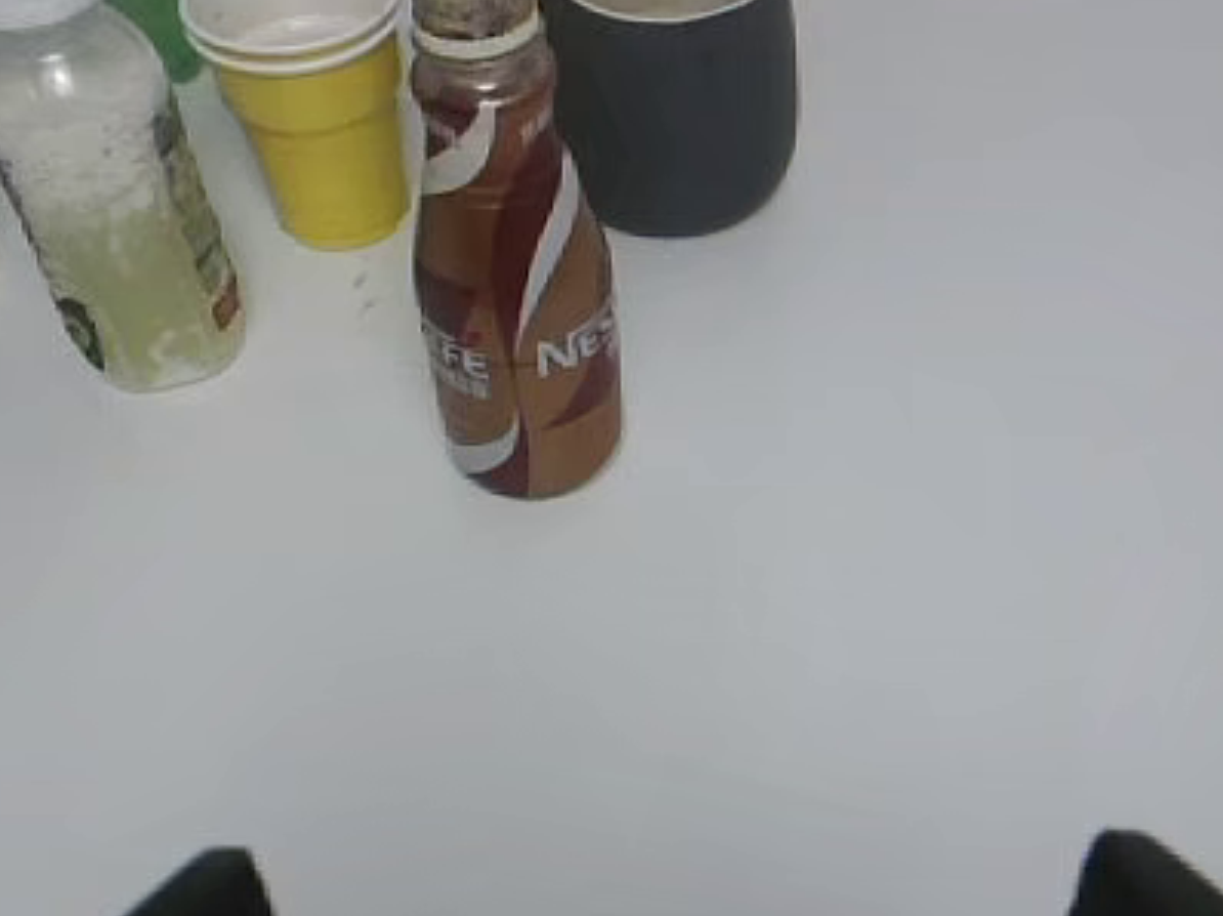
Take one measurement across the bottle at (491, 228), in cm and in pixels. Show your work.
Real span: about 4.7 cm
Edge pixels: (416, 237), (594, 218)
Span in pixels = sqrt((594 - 416)^2 + (237 - 218)^2) = 179 px
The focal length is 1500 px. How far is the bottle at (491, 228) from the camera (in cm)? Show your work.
Distance from the camera = focal length * real span / span in pixels = 1500 * 4.7 / 179 = 39.4 cm
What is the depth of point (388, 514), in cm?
45.4
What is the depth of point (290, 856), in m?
0.384
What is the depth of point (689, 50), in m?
0.474
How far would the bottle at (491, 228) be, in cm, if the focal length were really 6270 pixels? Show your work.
Distance from the camera = focal length * real span / span in pixels = 6270 * 4.7 / 179 = 164.6 cm
